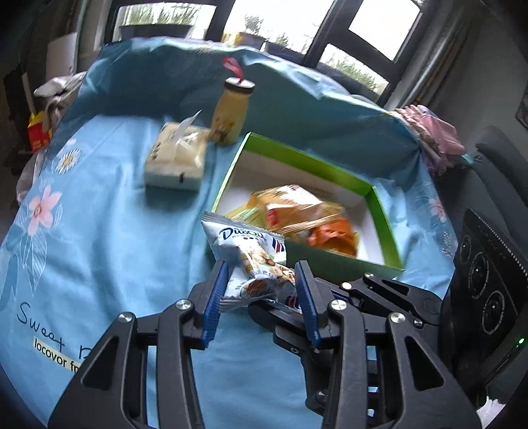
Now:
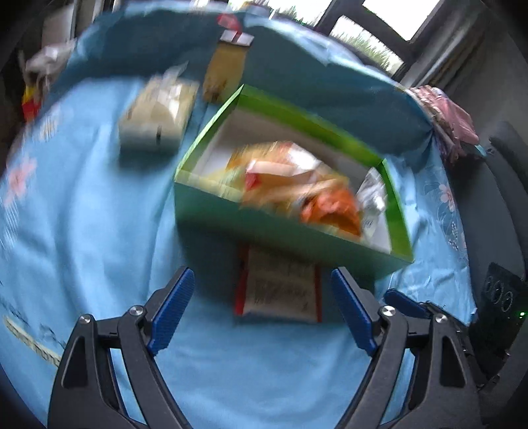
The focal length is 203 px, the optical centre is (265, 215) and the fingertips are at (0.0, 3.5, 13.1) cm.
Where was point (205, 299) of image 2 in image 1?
[234, 313]
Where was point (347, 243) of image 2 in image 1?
[346, 259]
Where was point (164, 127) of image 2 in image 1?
[186, 169]
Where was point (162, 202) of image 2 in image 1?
[191, 237]
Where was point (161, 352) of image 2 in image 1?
[205, 350]
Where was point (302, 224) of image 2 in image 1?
[309, 247]
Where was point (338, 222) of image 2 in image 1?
[338, 246]
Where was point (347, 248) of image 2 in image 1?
[346, 264]
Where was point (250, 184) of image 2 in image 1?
[270, 220]
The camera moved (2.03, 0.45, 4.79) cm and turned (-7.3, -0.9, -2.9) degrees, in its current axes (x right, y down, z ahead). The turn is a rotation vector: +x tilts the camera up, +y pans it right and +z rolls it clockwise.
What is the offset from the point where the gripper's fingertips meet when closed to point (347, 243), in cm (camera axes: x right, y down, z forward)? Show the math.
Match in image 1: (346, 259)
Lens distortion: small
Corrected for the turn = (346, 259) rotated by (7.3, 0.9, 2.9) degrees = (346, 237)
Parallax in y = 237 - 243 = -6 px, too small to triangulate
Estimated depth ≈ 17.3 cm
Right of the camera ≈ 7.5 cm
Down from the camera ≈ 2.5 cm
Offset = (right, down, depth) - fingertips = (7.5, 2.5, 17.3) - (0.0, 3.5, 13.1) = (7.5, -1.0, 4.2) cm
Between the fingers? no
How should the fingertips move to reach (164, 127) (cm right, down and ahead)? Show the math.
Match in image 1: (186, 169)
Lens distortion: too large to triangulate
Estimated depth ≈ 20.1 cm
Right of the camera ≈ -11.9 cm
Down from the camera ≈ -10.4 cm
Offset = (right, down, depth) - fingertips = (-11.9, -10.4, 20.1) - (0.0, 3.5, 13.1) = (-11.9, -13.9, 7.0) cm
Between the fingers? no
